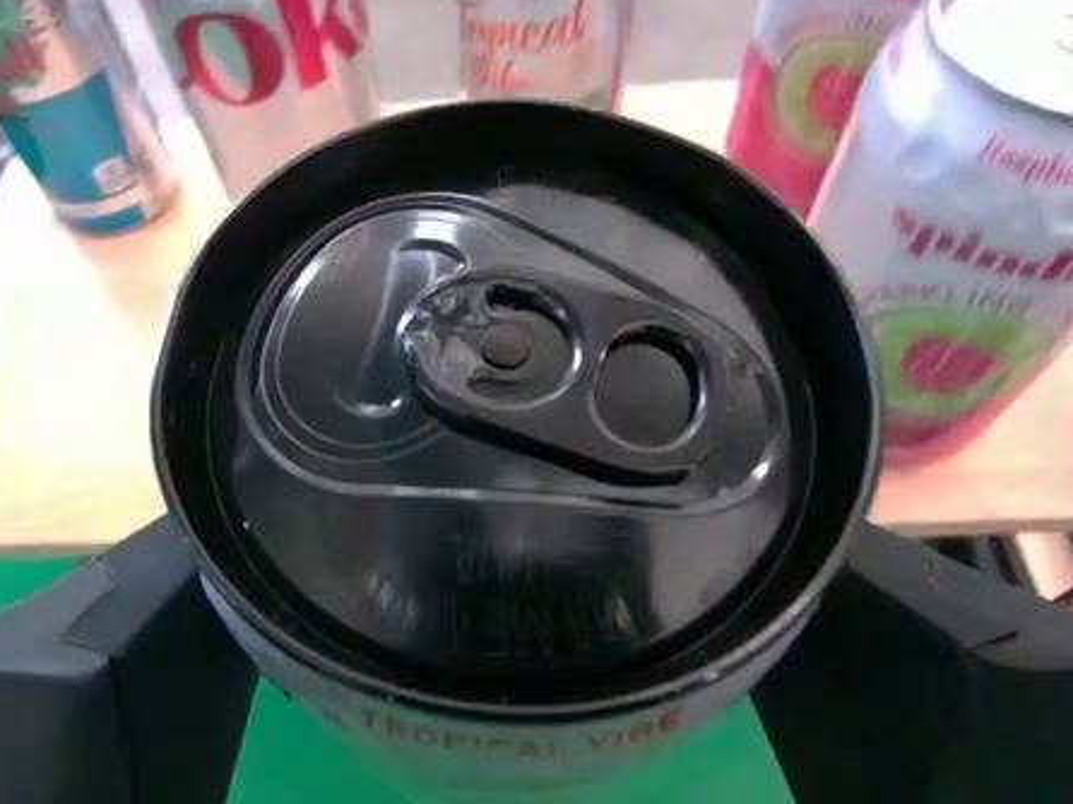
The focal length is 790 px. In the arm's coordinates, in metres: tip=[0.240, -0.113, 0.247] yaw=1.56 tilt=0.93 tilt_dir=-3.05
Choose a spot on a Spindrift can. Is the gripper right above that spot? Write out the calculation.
Spindrift can: pixel (1016, 203)
Spot straight below the gripper: (511, 503)
Gap right in the image ≈ 0.092 m
Gap up in the image ≈ 0.058 m
Image right, in the arm's axes = (cos(yaw), sin(yaw)) = (cos(1.56), sin(1.56)) = (0.011, 1.000)
Image up, in the arm's axes = (-sin(yaw), cos(yaw)) = (-1.000, 0.011)
Move = gap right · image right + gap up · image up = 0.092 · (0.011, 1.000) + 0.058 · (-1.000, 0.011) = (-0.057, 0.093) m
Goal = tip + move = (0.240, -0.113) + (-0.057, 0.093) = (0.183, -0.020) m
Distance to move = √((-0.057)² + 0.093²) = 0.109 m
Lined up (within 0.02 m)? 0.109 ≥ 0.02, so no
